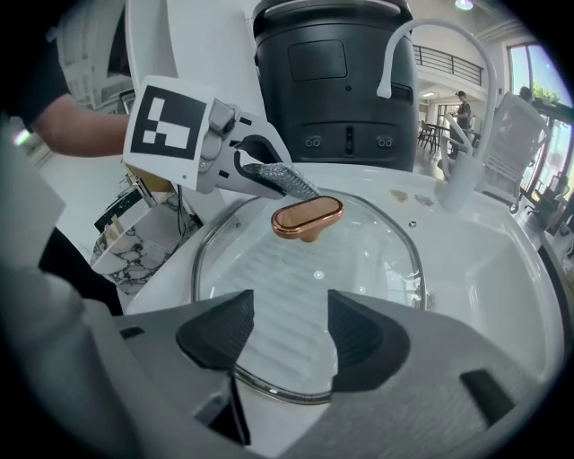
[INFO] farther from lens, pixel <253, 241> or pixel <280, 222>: pixel <253, 241>
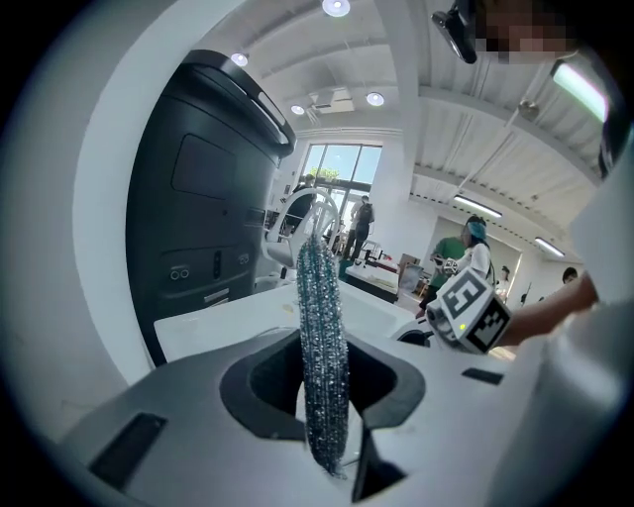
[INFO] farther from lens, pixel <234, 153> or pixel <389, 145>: pixel <389, 145>
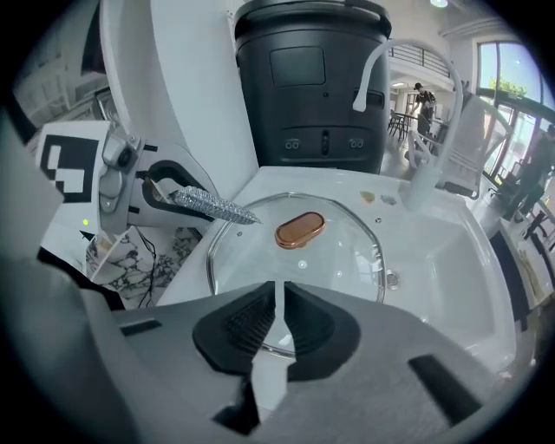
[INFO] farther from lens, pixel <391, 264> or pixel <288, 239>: pixel <391, 264>
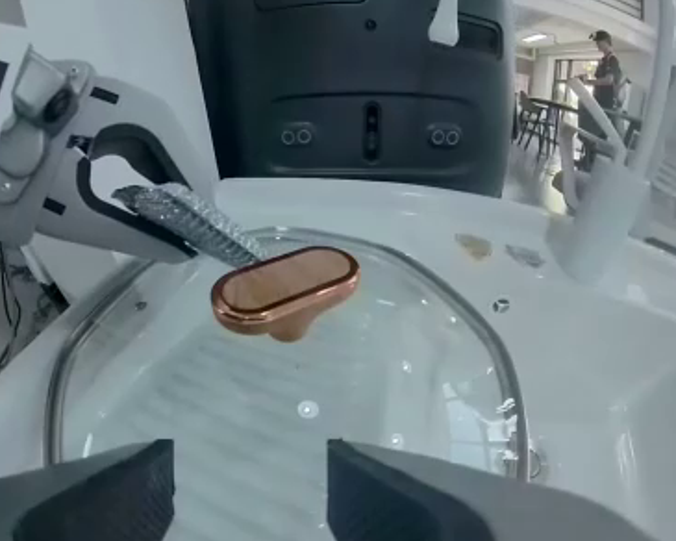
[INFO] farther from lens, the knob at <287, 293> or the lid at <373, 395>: the lid
